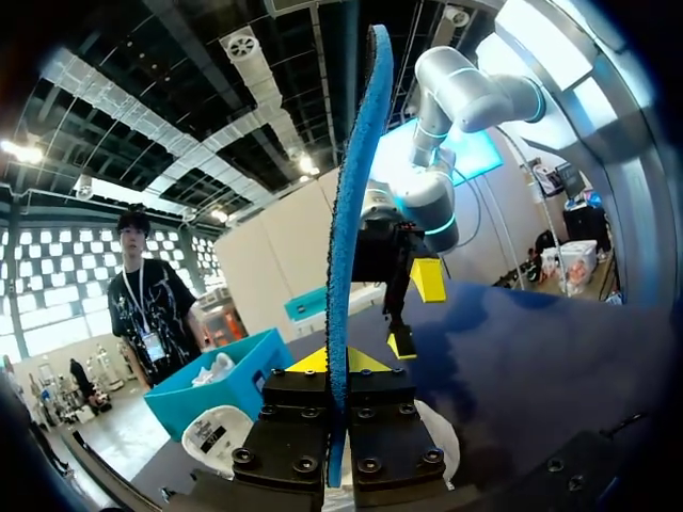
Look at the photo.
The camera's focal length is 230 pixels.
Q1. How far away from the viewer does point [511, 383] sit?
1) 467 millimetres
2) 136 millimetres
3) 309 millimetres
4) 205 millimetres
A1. 4) 205 millimetres

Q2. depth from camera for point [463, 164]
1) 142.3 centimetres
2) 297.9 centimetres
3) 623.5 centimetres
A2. 1) 142.3 centimetres

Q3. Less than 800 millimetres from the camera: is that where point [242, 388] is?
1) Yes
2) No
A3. 1) Yes

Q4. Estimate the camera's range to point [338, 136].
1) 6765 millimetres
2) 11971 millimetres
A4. 1) 6765 millimetres

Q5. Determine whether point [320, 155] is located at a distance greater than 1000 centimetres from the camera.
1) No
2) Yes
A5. 1) No

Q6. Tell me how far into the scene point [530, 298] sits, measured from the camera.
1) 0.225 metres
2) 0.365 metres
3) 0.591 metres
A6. 2) 0.365 metres

